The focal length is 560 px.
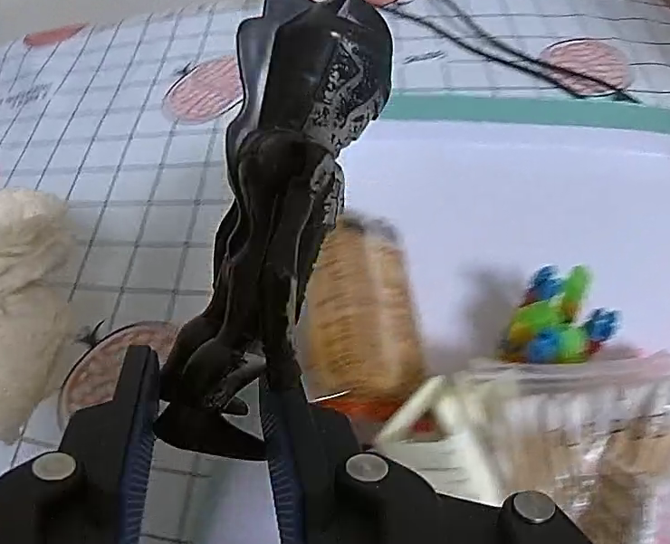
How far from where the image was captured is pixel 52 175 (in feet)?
1.063

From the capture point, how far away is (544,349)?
18.3 centimetres

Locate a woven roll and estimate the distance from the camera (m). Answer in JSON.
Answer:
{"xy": [360, 303], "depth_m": 0.210}

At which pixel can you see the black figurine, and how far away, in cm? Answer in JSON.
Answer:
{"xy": [299, 156], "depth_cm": 10.7}

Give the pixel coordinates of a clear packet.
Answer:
[608,417]

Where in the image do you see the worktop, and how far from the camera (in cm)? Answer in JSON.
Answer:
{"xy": [27, 137], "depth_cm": 35.2}

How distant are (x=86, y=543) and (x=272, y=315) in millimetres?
58

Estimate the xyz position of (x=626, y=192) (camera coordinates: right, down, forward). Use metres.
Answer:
(0.156, -0.037, 0.265)

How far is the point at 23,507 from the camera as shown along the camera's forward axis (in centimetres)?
6.5

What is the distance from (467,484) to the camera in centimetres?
15.7

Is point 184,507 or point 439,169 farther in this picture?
point 439,169

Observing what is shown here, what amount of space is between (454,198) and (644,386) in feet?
0.479

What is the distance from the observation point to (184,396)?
112 millimetres

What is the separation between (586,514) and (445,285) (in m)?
0.125

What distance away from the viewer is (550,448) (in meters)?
0.160

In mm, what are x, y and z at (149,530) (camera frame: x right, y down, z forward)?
(-68, 106, 198)

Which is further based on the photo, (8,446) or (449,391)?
(8,446)

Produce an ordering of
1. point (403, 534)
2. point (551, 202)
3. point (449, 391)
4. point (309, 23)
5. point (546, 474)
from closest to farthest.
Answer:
point (403, 534), point (309, 23), point (546, 474), point (449, 391), point (551, 202)

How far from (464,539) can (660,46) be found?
1.307 ft

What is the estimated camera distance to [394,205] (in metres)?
0.276

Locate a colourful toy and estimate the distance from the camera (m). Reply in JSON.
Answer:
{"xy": [560, 308], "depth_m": 0.194}

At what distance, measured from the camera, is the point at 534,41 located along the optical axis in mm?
350
